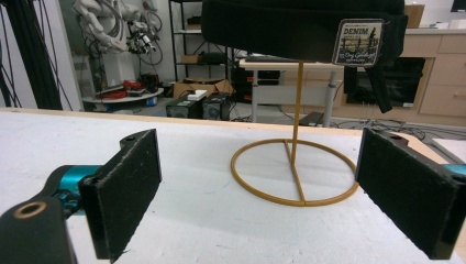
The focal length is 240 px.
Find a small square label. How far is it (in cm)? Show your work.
Position in the image: (357, 42)
Edge pixels: (337, 38), (380, 45)
Span in the image = sqrt((380 - 337)^2 + (45 - 38)^2) = 44 px
True span: about 3.0 cm
Depth = focal length * true span / span in the image = 240 * 3.0 / 44 = 16.4 cm
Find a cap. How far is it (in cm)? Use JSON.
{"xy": [302, 21], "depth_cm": 17.6}
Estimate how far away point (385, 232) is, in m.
0.204
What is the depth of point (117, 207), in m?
0.066
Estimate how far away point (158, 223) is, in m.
0.215
